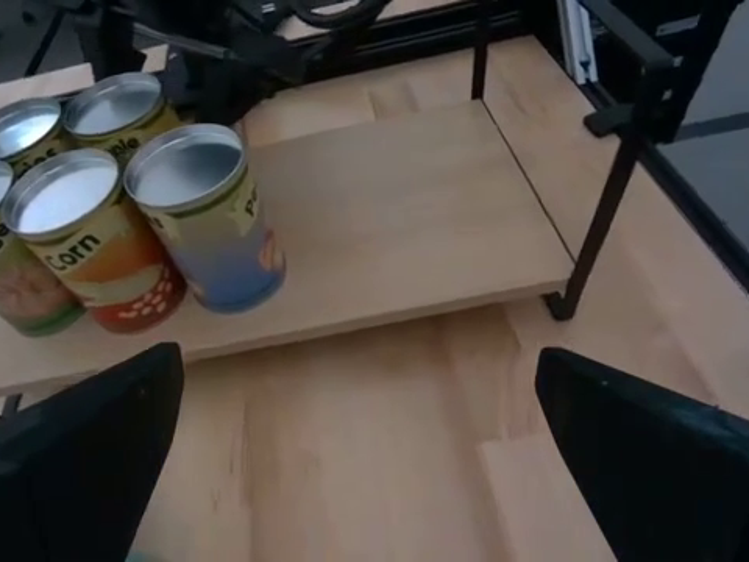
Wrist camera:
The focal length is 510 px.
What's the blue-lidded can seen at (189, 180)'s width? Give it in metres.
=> Roughly 0.060 metres.
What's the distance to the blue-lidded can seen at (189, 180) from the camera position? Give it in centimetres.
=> Somewhere near 26.9 centimetres.
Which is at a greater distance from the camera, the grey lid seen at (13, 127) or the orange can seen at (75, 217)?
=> It's the grey lid.
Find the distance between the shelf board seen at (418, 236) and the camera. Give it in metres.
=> Around 0.341 metres.
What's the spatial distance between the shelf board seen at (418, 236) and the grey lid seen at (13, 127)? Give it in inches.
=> That's roughly 11.1 inches.
